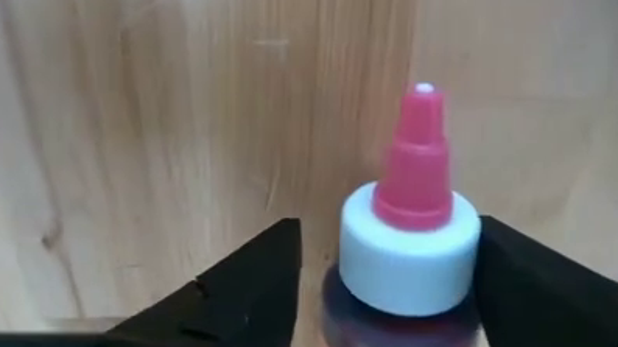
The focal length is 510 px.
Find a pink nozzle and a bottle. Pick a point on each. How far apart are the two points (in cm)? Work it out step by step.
Pink nozzle: pixel (413, 196), depth ≈ 9.1 cm
Bottle: pixel (399, 311), depth ≈ 9.3 cm
Offset across the image ≈ 2.2 cm
Depth offset = 9.3 - 9.1 = 0.2 cm
Straight-line distance = √(offset across the image² + depth offset²) = √(2.2² + 0.2²) = 2.2 cm
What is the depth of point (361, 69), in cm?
10.2
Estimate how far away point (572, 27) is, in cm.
10.2
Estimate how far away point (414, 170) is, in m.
0.090
